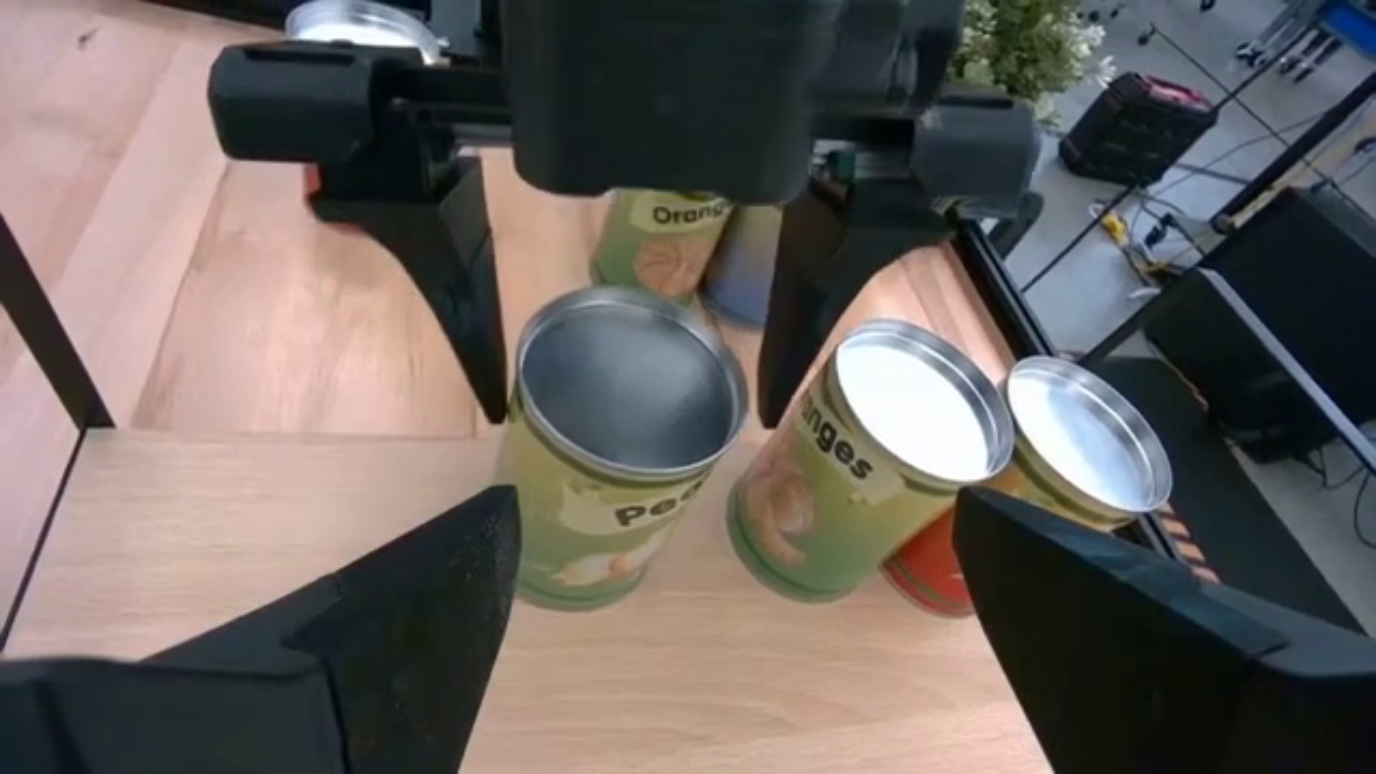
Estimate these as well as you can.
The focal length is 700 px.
- Please give distance of the shelf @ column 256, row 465 from the green can @ column 620, row 450.
a) 15.5 cm b) 7.5 cm c) 32.4 cm
- a)
- Tell me if the green can is wider than 3.2 cm.
a) No b) Yes
- b)
- Is it the shelf or the green can that's closer to the camera?
a) the green can b) the shelf
- a)
